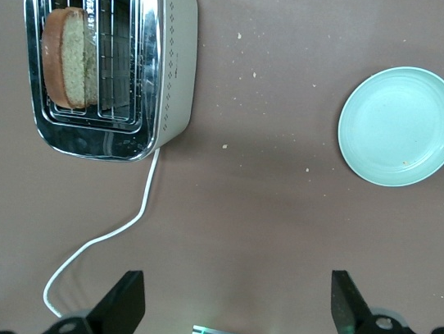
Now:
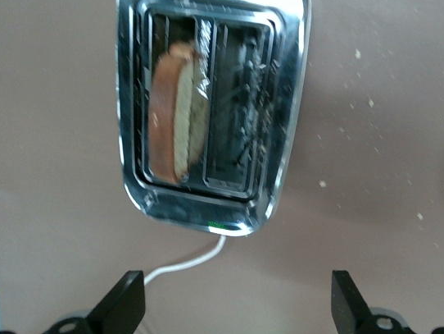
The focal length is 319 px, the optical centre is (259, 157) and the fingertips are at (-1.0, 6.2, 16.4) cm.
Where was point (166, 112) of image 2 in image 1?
[54, 44]
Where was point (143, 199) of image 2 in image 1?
[51, 134]
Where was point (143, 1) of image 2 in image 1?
out of view
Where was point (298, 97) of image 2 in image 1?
[164, 45]
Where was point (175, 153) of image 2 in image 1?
[66, 79]
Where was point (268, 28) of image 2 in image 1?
out of view
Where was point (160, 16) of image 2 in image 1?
out of view
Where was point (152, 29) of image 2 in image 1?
out of view
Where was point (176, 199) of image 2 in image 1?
[77, 131]
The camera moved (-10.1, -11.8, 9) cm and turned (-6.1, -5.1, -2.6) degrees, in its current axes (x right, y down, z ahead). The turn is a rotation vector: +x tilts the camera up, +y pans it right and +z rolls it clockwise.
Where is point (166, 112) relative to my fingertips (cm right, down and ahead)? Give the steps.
Same point in image 1: (54, 44)
Lens distortion: small
Without the rotation = (54, 44) rotated by (6.1, 5.1, 2.6) degrees = (90, 2)
Disparity in y = 2 - 112 = -110 px
Pixels from centre = 2 - 157 = -155 px
Depth = (focal length * move down - pixels from centre * move ahead) / disparity = (319 * (-11.8) - (-155) * 9) / (-110) = (-3764.2 - (-1395)) / (-110) = -2369.2 / (-110) = 21.5 cm
Right of the camera = (x - centre x) * depth / focal length = (166 - 259) * 21.5 / 319 = -6.3 cm
Down from the camera = (y - centre y) * depth / focal length = (112 - 157) * 21.5 / 319 = -3.0 cm
From the fingertips = (right, down, depth) - fingertips = (-6.3, -3.0, 21.5) - (-1.0, 6.2, 16.4) = (-5.3, -9.2, 5.1) cm
Between the fingers? no
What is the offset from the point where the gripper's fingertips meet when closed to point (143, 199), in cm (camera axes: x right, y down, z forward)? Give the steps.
Same point in image 1: (51, 134)
Lens distortion: small
Without the rotation = (51, 134) rotated by (6.1, 5.1, 2.6) degrees = (89, 93)
Disparity in y = 93 - 199 = -106 px
Pixels from centre = 93 - 157 = -64 px
Depth = (focal length * move down - pixels from centre * move ahead) / disparity = (319 * (-11.8) - (-64) * 9) / (-106) = (-3764.2 - (-576)) / (-106) = -3188.2 / (-106) = 30.1 cm
Right of the camera = (x - centre x) * depth / focal length = (143 - 259) * 30.1 / 319 = -10.9 cm
Down from the camera = (y - centre y) * depth / focal length = (199 - 157) * 30.1 / 319 = 4.0 cm
From the fingertips = (right, down, depth) - fingertips = (-10.9, 4.0, 30.1) - (-1.0, 6.2, 16.4) = (-9.9, -2.2, 13.7) cm
Between the fingers? no
